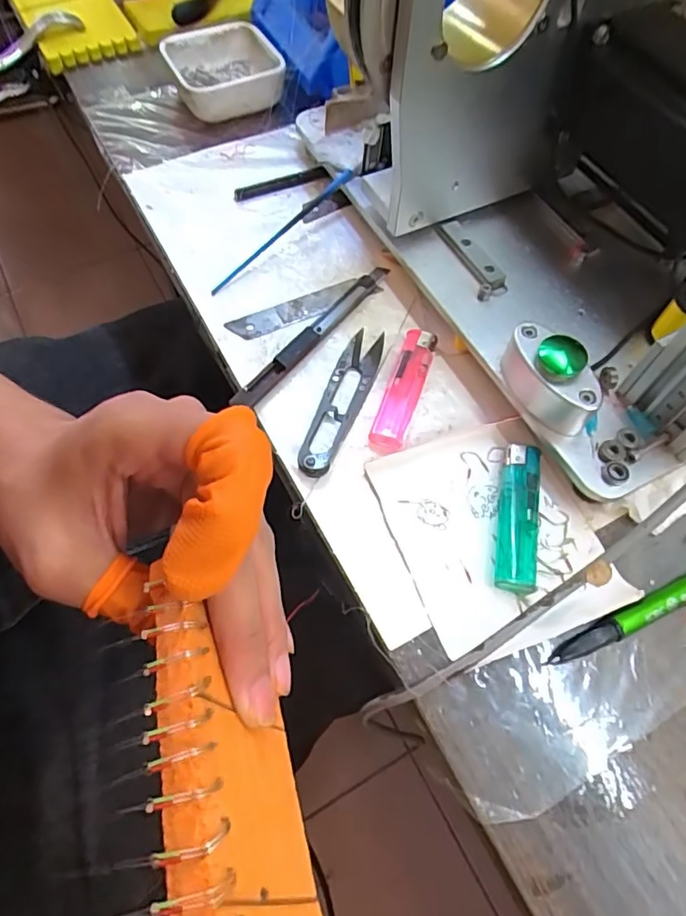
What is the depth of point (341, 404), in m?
0.300
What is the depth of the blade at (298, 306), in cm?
34.1
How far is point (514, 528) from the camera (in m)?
0.272
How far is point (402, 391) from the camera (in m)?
0.307
